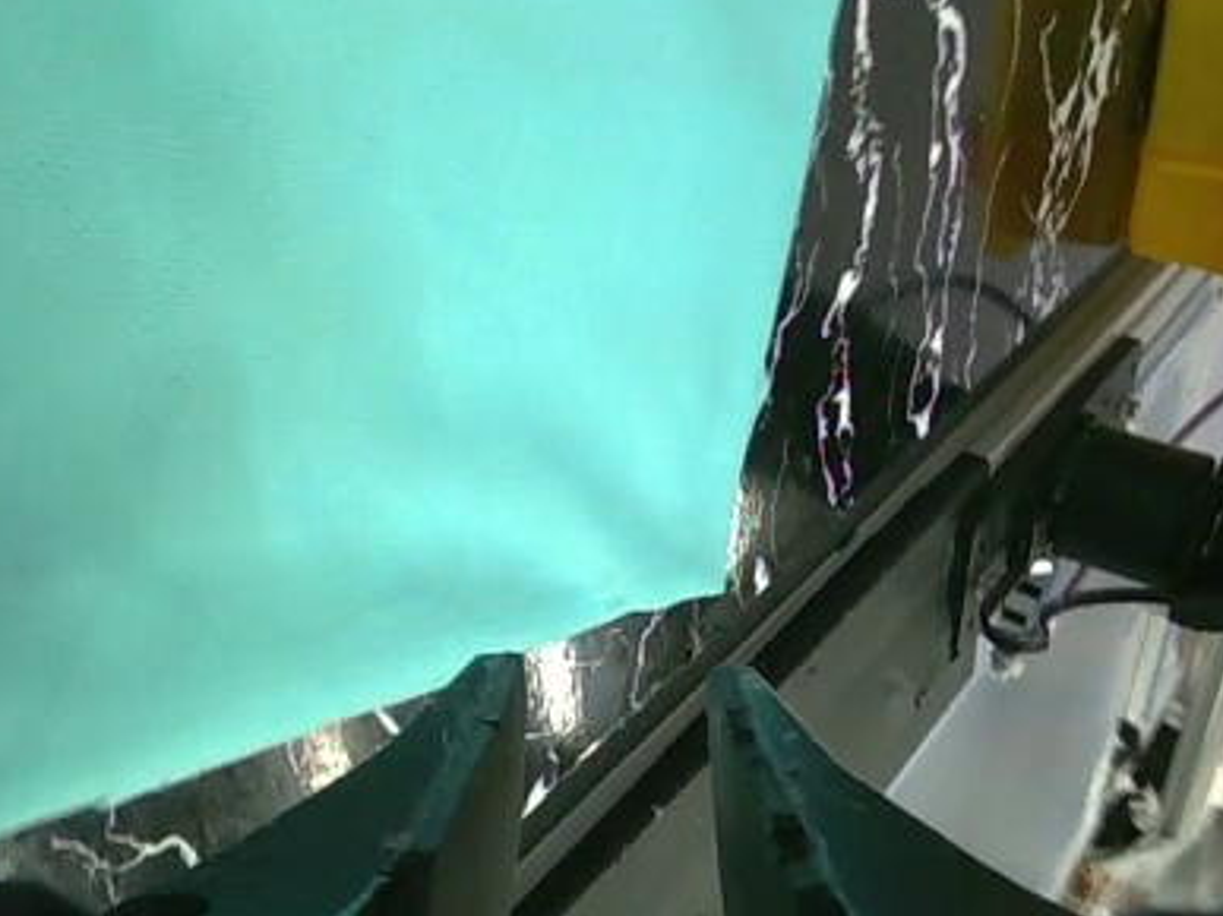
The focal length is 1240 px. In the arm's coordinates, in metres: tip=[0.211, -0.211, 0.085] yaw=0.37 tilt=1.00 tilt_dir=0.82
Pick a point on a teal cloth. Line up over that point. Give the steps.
Teal cloth: pixel (263, 159)
Where the gripper would land: (299, 548)
Gap right in the picture: about 0.001 m
Gap up in the picture: about 0.055 m
Picture right, in the arm's axes = (cos(yaw), sin(yaw)) = (cos(0.37), sin(0.37)) = (0.932, 0.362)
Picture up, in the arm's axes = (-sin(yaw), cos(yaw)) = (-0.362, 0.932)
Move = gap right * picture right + gap up * picture up = 0.001 * (0.932, 0.362) + 0.055 * (-0.362, 0.932) = (-0.019, 0.052) m
Target = tip + move = (0.211, -0.211) + (-0.019, 0.052) = (0.192, -0.159) m
Distance to move = sqrt((-0.019)^2 + 0.052^2) = 0.055 m
Lined up to begin with (within 0.02 m)? 0.055 >= 0.02, so no
